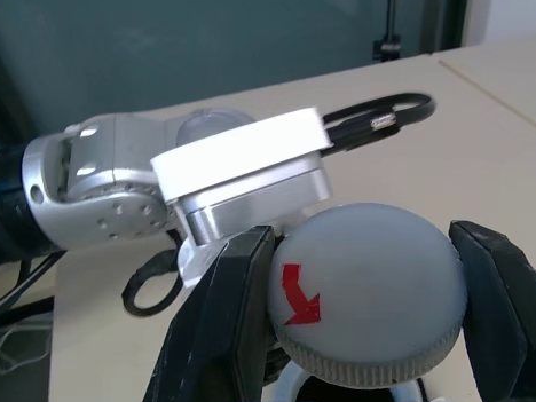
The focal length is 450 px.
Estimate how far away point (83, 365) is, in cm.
36.8
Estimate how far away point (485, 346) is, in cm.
9.6
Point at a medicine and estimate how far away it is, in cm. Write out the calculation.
Pixel: (368, 299)
Edges: (268, 295), (466, 295)
Span in pixels = 466 - 268 = 198 px
True span ≈ 4.7 cm
Depth = focal length · true span / span in pixels = 450 · 4.7 / 198 = 10.7 cm
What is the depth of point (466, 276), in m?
0.108
